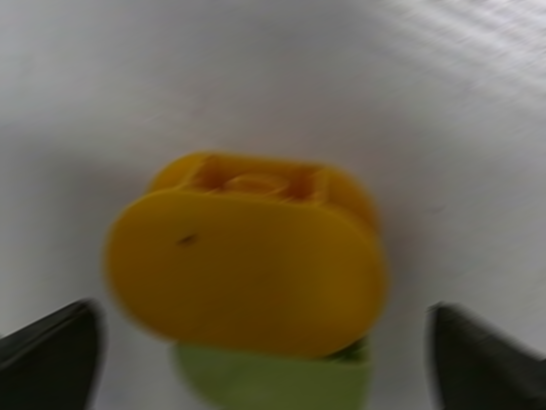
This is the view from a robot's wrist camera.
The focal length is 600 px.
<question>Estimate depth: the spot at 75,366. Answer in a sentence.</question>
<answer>I'd estimate 13.0 cm.</answer>
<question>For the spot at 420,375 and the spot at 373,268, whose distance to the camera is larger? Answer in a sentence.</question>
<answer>The spot at 420,375 is farther.</answer>
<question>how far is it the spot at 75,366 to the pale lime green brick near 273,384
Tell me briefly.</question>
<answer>Straight line: 4.6 cm.</answer>
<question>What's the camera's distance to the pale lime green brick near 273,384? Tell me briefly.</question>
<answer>About 14.2 cm from the camera.</answer>
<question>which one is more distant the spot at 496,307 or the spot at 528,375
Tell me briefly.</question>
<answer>Farther: the spot at 496,307</answer>
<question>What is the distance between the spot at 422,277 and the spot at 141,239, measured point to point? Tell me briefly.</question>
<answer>Somewhere around 7.8 cm.</answer>
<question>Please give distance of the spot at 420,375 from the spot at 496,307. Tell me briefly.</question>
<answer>About 3.0 cm apart.</answer>
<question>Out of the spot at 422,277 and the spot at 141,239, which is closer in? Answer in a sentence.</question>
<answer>The spot at 141,239 is nearer.</answer>
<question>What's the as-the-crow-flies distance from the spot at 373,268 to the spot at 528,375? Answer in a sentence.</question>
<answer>I get 4.2 cm.</answer>
